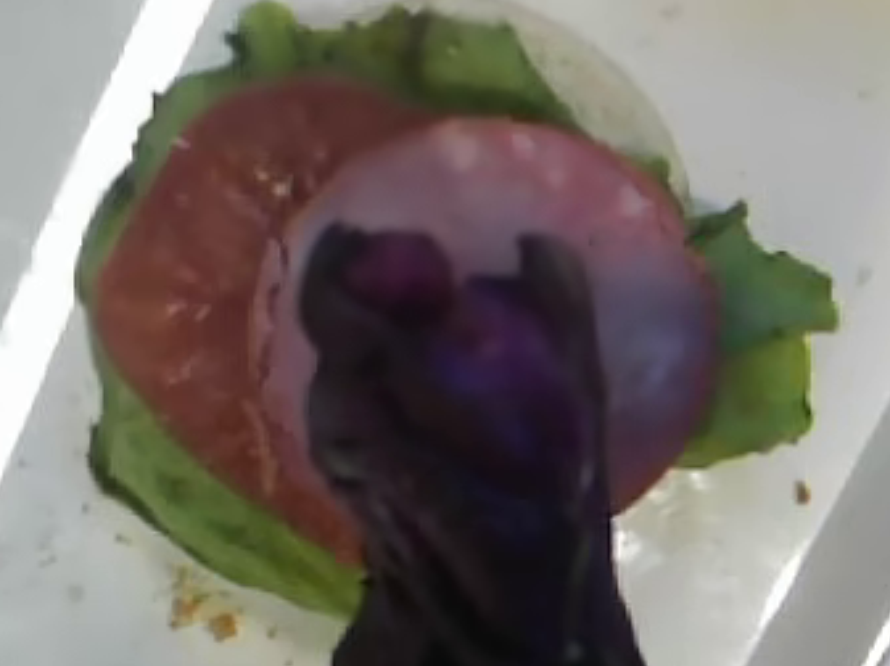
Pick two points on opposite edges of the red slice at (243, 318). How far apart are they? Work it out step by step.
Physical size ≈ 5.8 cm
Opposite edges: (218, 473), (282, 81)
Size in pixels = sqrt((282 - 218)^2 + (473 - 81)^2) = 397 px
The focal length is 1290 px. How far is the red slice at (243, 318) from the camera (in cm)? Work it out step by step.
Distance = focal length * physical size / size in pixels = 1290 * 5.8 / 397 = 18.8 cm
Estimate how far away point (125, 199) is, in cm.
20.1
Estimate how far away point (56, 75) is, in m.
0.21
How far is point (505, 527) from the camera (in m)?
0.10
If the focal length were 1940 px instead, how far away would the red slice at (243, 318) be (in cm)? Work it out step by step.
Distance = focal length * physical size / size in pixels = 1940 * 5.8 / 397 = 28.3 cm
